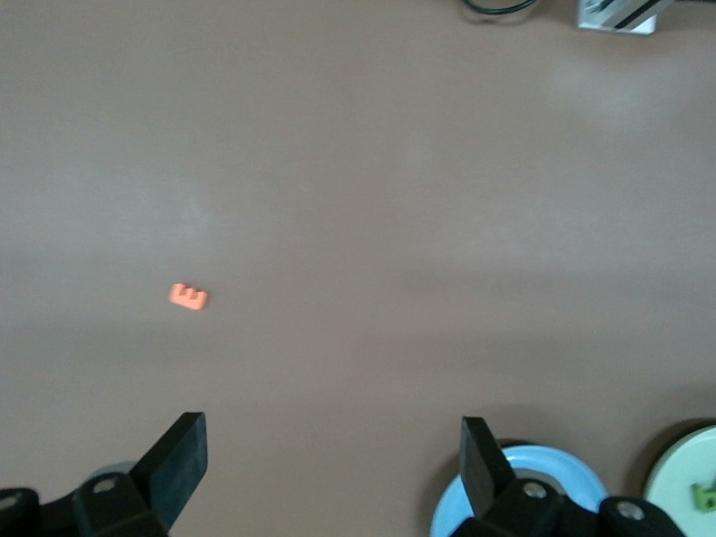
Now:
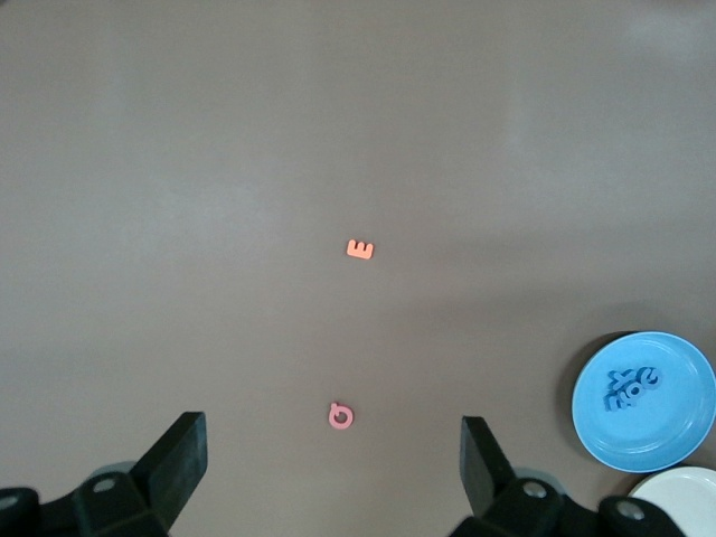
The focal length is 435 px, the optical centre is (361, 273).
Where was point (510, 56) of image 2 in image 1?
[407, 85]
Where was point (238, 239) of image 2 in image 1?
[32, 262]
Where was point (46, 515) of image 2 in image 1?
on the gripper
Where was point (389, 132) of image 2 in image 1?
[245, 155]
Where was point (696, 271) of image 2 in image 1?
[603, 376]
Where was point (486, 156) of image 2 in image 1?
[362, 201]
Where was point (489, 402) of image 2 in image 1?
[333, 508]
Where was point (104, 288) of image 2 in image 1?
out of view
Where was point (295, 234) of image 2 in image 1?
[109, 265]
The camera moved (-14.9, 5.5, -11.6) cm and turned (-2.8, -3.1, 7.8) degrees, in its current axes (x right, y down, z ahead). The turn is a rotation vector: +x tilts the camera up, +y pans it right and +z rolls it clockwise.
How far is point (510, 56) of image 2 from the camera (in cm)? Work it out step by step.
Same point in image 1: (407, 85)
Lens distortion: small
Corrected for the turn = (407, 85) rotated by (2.8, 3.1, -7.8) degrees = (404, 52)
Parallax in x = 404 - 510 = -106 px
Pixels from centre = 404 - 361 = 43 px
Depth = (focal length × move right - pixels from centre × move ahead) / parallax = (435 × (-14.9) - 43 × (-11.6)) / (-106) = (-6481.5 - (-498.8)) / (-106) = -5982.7 / (-106) = 56.4 cm
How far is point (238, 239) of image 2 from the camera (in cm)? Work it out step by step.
Same point in image 1: (32, 262)
Lens distortion: small
Corrected for the turn = (32, 262) rotated by (2.8, 3.1, -7.8) degrees = (68, 283)
Parallax in x = 68 - 238 = -170 px
Pixels from centre = 68 - 361 = -293 px
Depth = (focal length × move right - pixels from centre × move ahead) / parallax = (435 × (-14.9) - (-293) × (-11.6)) / (-170) = (-6481.5 - 3398.8) / (-170) = -9880.3 / (-170) = 58.1 cm
